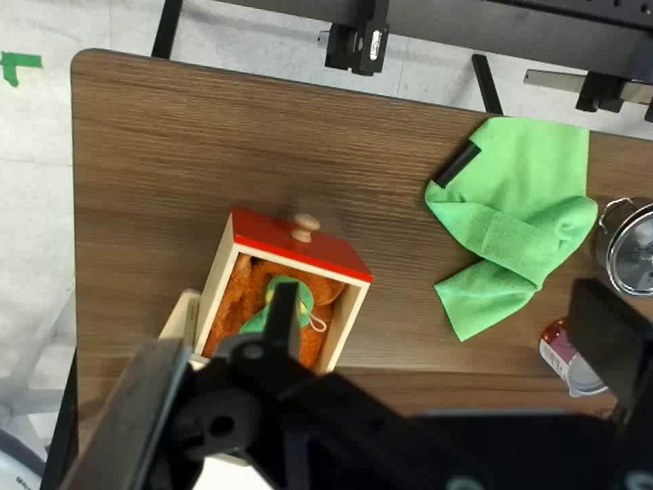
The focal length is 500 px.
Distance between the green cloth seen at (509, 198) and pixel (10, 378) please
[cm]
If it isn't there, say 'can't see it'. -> 127.3 centimeters
